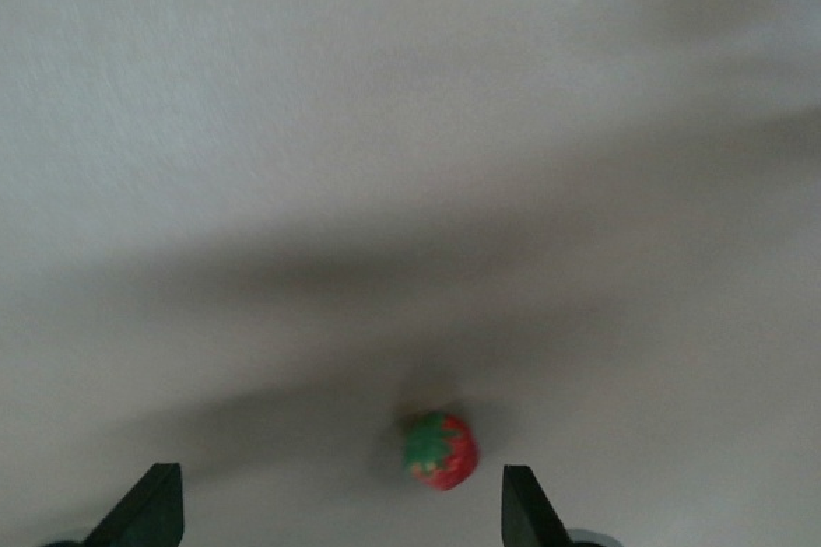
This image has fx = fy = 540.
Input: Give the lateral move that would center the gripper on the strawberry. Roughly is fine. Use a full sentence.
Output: The lateral shift required before the jaws line up with the strawberry is 4 cm right.
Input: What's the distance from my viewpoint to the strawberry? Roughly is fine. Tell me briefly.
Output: The camera is separated from the strawberry by 22 cm.
